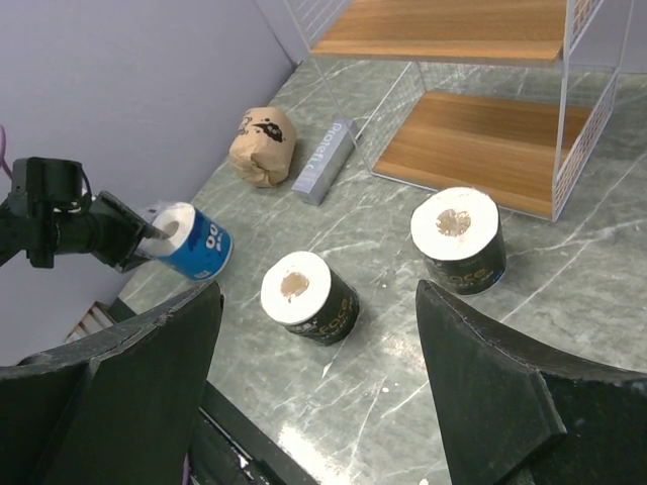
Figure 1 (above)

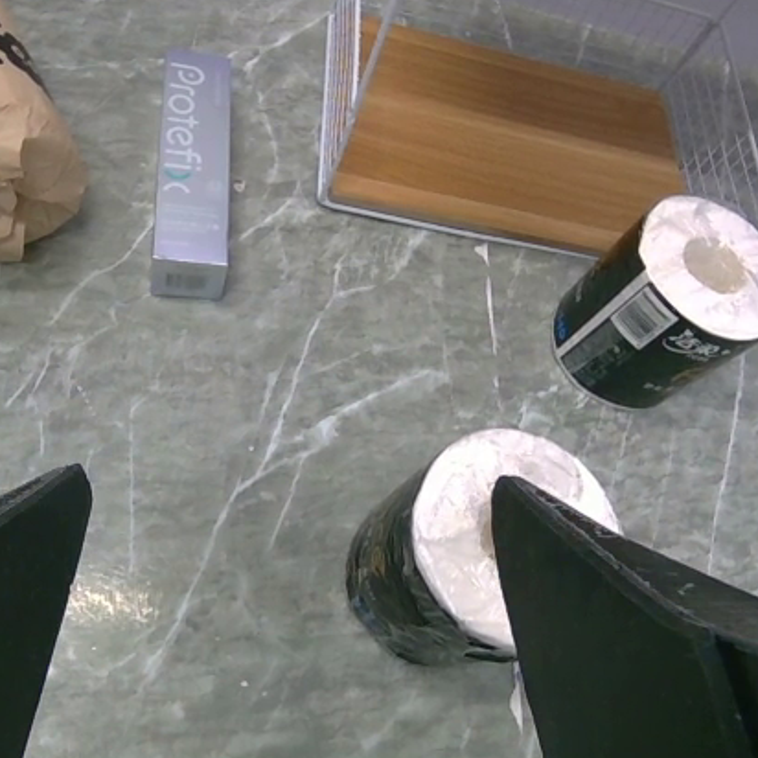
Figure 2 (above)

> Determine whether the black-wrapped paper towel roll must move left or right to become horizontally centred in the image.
left
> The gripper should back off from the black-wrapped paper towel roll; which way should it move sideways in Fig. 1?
left
